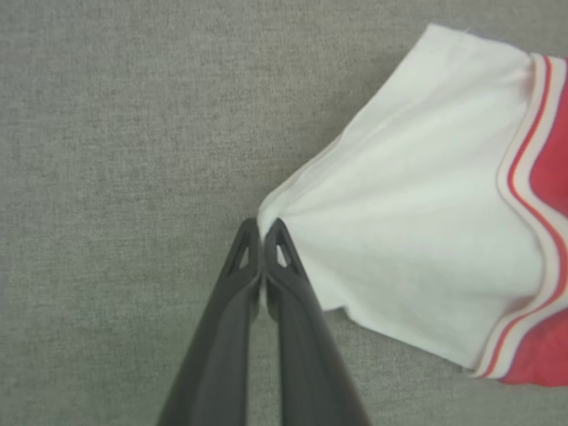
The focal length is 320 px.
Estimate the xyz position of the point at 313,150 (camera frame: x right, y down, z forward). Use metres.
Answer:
(0.012, -0.027, 0.135)

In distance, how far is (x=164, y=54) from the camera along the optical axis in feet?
0.417

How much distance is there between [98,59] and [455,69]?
15.7cm

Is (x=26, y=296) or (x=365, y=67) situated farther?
(x=365, y=67)

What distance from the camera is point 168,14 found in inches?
5.06

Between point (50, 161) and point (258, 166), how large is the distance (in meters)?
0.086

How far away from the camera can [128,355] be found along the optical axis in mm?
122

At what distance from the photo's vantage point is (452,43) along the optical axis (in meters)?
0.145

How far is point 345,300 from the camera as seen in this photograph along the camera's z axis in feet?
0.450

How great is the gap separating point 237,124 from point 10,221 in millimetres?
102

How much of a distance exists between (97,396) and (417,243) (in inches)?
5.74

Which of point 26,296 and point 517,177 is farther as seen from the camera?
point 517,177

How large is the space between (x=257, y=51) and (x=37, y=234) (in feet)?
0.395

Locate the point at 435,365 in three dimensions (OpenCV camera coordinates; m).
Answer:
(0.067, 0.067, 0.145)

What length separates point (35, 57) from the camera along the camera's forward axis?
0.391 ft

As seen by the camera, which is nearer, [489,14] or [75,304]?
[75,304]

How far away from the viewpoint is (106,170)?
121 millimetres

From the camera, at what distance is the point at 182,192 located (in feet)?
0.413

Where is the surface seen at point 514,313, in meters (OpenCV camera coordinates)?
(0.105, 0.046, 0.151)

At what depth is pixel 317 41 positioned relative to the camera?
0.138 meters

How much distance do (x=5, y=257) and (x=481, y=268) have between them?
7.81 inches
